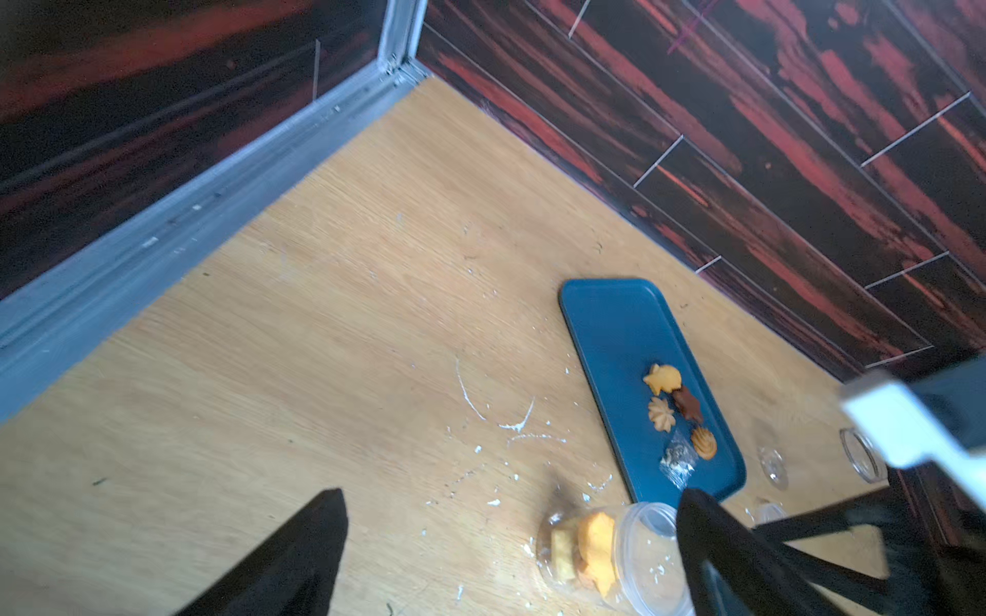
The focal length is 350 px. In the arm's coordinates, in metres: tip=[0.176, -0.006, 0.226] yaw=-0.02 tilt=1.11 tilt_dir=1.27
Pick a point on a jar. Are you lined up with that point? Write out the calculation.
Jar: at (624, 572)
Spot straight below the gripper: (365, 532)
Error right in the image: about 0.141 m
Error up in the image: about -0.021 m
Image right, in the arm's axes = (cos(yaw), sin(yaw)) = (cos(-0.02), sin(-0.02)) = (1.000, -0.020)
Image up, in the arm's axes = (-sin(yaw), cos(yaw)) = (0.020, 1.000)
Move = error right * image right + error up * image up = 0.141 * (1.000, -0.020) + (-0.021) * (0.020, 1.000) = (0.141, -0.024) m
Goal = tip + move = (0.176, -0.006) + (0.141, -0.024) = (0.317, -0.030) m
Length of the move = sqrt(0.141^2 + (-0.024)^2) = 0.143 m
Lined up (within 0.02 m)? 0.143 >= 0.02, so no
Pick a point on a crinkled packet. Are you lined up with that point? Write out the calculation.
Crinkled packet: at (679, 458)
Spot straight below the gripper: (365, 532)
Error right in the image: about 0.352 m
Error up in the image: about 0.076 m
Image right, in the arm's axes = (cos(yaw), sin(yaw)) = (cos(-0.02), sin(-0.02)) = (1.000, -0.020)
Image up, in the arm's axes = (-sin(yaw), cos(yaw)) = (0.020, 1.000)
Move = error right * image right + error up * image up = 0.352 * (1.000, -0.020) + 0.076 * (0.020, 1.000) = (0.354, 0.069) m
Goal = tip + move = (0.176, -0.006) + (0.354, 0.069) = (0.530, 0.063) m
Length of the move = sqrt(0.354^2 + 0.069^2) = 0.361 m
Lined up (within 0.02 m)? 0.361 >= 0.02, so no
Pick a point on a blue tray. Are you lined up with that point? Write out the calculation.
Blue tray: at (624, 330)
Spot straight below the gripper: (365, 532)
Error right in the image: about 0.313 m
Error up in the image: about 0.241 m
Image right, in the arm's axes = (cos(yaw), sin(yaw)) = (cos(-0.02), sin(-0.02)) = (1.000, -0.020)
Image up, in the arm's axes = (-sin(yaw), cos(yaw)) = (0.020, 1.000)
Move = error right * image right + error up * image up = 0.313 * (1.000, -0.020) + 0.241 * (0.020, 1.000) = (0.318, 0.235) m
Goal = tip + move = (0.176, -0.006) + (0.318, 0.235) = (0.494, 0.229) m
Length of the move = sqrt(0.318^2 + 0.235^2) = 0.395 m
Lined up (within 0.02 m)? 0.395 >= 0.02, so no
